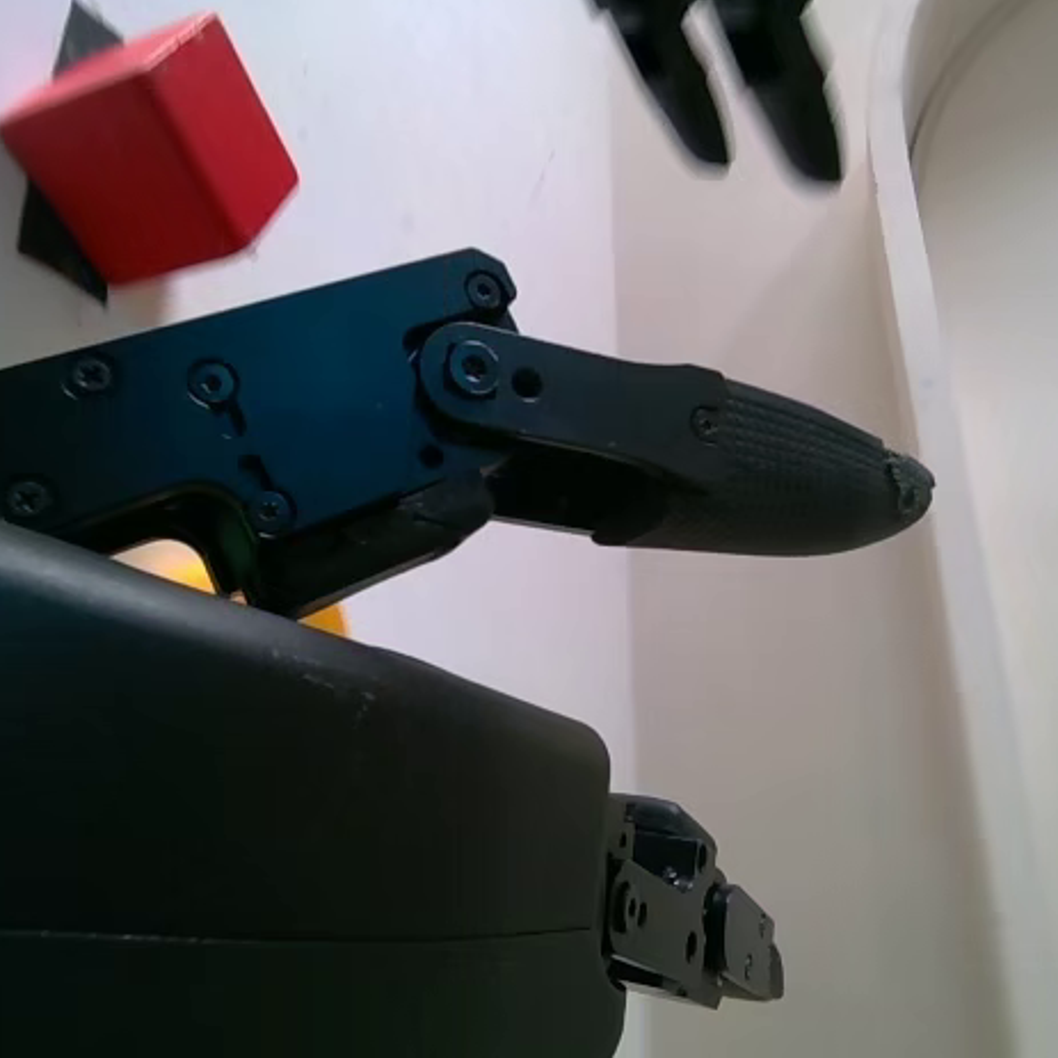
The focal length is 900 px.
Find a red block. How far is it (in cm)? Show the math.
Position in the image: (154, 145)
Edge pixels: (57, 209), (261, 105)
Span in the image = √((261 - 57)² + (209 - 105)²) = 229 px
Real span ≈ 5.8 cm
Distance = focal length × real span / span in the image = 900 × 5.8 / 229 = 22.8 cm
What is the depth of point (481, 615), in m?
0.487
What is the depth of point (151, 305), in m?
0.270
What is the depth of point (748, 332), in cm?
84.4
